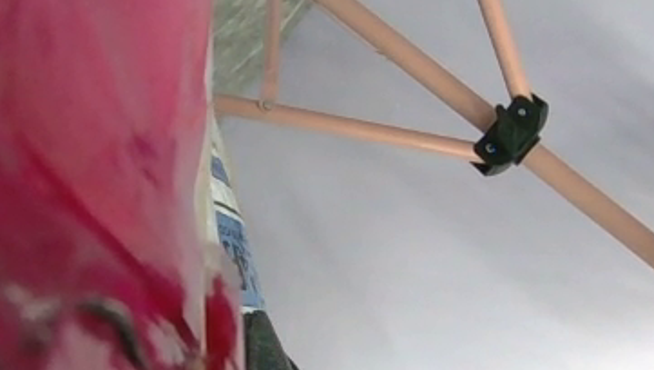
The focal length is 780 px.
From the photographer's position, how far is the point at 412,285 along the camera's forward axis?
832mm

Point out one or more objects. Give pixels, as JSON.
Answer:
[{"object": "crumpled pink film", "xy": [40, 73]}]

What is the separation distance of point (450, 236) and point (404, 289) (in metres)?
0.073

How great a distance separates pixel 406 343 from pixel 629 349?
0.712 ft

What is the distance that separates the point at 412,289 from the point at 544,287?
132 mm

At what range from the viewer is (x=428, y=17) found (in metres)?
0.844

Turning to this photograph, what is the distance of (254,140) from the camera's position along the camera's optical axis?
87.7 cm

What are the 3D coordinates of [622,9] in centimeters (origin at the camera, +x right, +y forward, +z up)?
(29.1, 80.3, 17.3)

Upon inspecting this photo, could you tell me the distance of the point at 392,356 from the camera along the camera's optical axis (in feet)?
2.735

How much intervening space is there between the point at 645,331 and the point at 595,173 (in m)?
0.161

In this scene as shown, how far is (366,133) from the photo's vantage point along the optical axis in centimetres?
53.8

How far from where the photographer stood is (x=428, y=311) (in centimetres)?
82.7

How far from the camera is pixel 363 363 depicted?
0.840 metres

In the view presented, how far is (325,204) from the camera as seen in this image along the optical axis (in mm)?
856

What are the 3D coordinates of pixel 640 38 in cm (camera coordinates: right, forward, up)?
(30.7, 79.9, 14.3)
